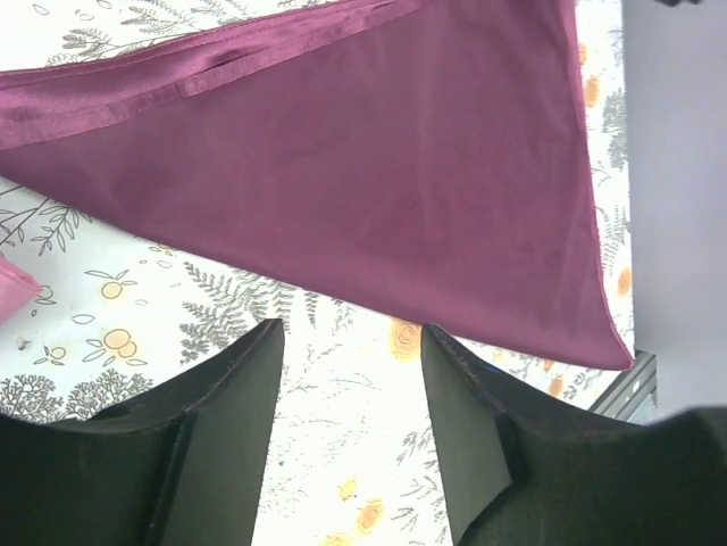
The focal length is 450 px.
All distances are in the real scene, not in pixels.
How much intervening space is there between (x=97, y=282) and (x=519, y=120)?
33.8 cm

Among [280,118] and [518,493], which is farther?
[280,118]

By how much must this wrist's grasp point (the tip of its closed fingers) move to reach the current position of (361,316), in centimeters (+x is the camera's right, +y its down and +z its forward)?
(0.6, 0.9, 15.4)

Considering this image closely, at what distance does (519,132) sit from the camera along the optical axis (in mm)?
377

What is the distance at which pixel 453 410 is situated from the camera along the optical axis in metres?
0.10

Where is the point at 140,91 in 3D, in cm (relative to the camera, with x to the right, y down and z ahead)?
(-9.9, -8.5, 20.3)

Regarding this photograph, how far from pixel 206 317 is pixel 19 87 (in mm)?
129

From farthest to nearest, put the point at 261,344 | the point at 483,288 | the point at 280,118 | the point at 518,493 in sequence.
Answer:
the point at 483,288 > the point at 280,118 > the point at 261,344 > the point at 518,493

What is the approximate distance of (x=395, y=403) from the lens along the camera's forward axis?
335 millimetres

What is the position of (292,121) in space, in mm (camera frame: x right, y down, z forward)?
(-35, -88, 251)

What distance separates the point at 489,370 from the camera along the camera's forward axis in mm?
100

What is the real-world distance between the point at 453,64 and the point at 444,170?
7.6cm

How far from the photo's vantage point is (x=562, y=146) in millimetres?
418

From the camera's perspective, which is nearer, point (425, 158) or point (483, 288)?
point (425, 158)

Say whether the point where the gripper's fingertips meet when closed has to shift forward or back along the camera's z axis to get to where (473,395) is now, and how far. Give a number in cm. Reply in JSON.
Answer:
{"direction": "back", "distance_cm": 6.3}

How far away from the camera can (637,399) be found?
0.63 meters

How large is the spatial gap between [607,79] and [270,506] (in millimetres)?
502

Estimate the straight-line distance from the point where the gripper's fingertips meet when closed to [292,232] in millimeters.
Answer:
125

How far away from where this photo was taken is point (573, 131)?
0.42 metres

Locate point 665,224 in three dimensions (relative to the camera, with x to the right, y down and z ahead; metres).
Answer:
(0.382, -0.064, 0.542)

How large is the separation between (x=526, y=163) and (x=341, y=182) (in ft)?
0.65

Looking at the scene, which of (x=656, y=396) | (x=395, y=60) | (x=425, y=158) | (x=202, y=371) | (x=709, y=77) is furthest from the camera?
(x=656, y=396)

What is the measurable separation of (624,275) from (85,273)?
571 millimetres

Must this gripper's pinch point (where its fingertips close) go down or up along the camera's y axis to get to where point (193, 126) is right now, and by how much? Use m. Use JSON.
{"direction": "up", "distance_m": 0.092}

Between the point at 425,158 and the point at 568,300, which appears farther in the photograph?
the point at 568,300

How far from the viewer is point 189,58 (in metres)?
0.21

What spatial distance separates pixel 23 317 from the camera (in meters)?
0.19
